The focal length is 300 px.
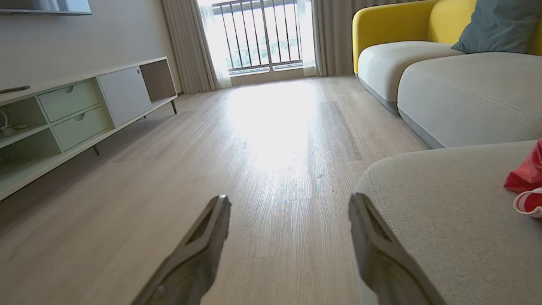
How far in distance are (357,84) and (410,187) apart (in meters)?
2.244

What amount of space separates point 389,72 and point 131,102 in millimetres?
1547

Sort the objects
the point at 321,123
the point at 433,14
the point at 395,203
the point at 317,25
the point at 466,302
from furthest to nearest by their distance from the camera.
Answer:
the point at 317,25 > the point at 433,14 > the point at 321,123 > the point at 395,203 > the point at 466,302

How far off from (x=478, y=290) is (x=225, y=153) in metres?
1.378

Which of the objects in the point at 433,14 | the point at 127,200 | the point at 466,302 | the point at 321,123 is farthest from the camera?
the point at 433,14

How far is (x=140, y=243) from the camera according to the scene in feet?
3.207

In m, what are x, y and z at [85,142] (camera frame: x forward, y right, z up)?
(1.542, -0.936, 0.052)

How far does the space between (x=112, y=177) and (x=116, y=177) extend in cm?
3.1

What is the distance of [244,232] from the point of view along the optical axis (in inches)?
36.78

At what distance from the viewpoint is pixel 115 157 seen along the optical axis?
70.28 inches

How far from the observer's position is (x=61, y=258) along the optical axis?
38.30 inches

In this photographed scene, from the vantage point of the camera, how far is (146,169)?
1.545m

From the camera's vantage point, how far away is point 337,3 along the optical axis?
2966 mm

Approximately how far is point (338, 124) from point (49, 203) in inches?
57.75

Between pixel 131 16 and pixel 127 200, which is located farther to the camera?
pixel 131 16

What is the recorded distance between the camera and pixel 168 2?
3.029 meters

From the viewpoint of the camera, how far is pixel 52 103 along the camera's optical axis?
1.373m

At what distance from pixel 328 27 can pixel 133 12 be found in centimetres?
183.1

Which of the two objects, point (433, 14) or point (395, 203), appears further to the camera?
point (433, 14)

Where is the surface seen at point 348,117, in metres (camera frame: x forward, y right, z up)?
(1.784, 0.474, 0.212)

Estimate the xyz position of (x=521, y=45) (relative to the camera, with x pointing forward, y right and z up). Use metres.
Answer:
(1.157, 1.042, 0.447)

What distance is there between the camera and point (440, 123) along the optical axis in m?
1.046

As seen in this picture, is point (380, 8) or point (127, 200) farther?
point (380, 8)
